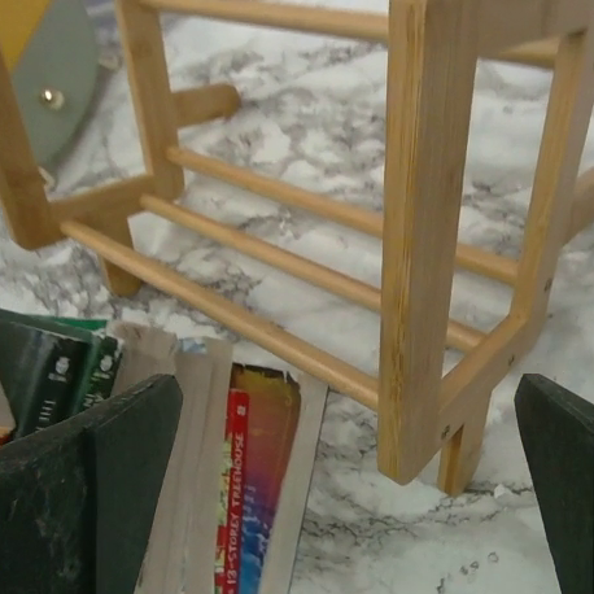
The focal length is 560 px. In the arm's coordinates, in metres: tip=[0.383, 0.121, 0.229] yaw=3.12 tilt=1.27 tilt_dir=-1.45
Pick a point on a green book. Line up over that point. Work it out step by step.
Green book: at (39, 349)
Where the gripper would land: (511, 461)
Error right in the image ≈ -0.145 m
Error up in the image ≈ 0.033 m
Image right, in the arm's axes = (cos(yaw), sin(yaw)) = (cos(3.12), sin(3.12)) = (-1.000, 0.022)
Image up, in the arm's axes = (-sin(yaw), cos(yaw)) = (-0.022, -1.000)
Move = error right × image right + error up × image up = -0.145 × (-1.000, 0.022) + 0.033 × (-0.022, -1.000) = (0.144, -0.036) m
New position = tip + move = (0.383, 0.121) + (0.144, -0.036) = (0.527, 0.085) m
Length of the move = √(0.144² + (-0.036)²) = 0.148 m
Lined up before moving (within 0.02 m)? 0.148 ≥ 0.02, so no
